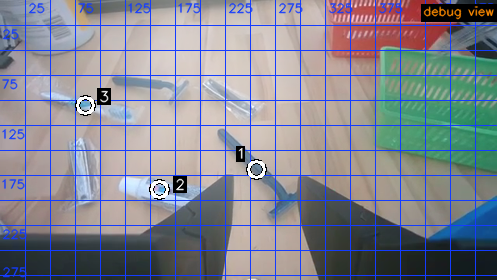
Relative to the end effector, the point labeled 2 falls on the left.
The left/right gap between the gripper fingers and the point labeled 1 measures 2 millimeters left.
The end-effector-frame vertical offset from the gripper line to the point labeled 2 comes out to 60 millimeters down.
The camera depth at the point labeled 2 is 218 millimeters.
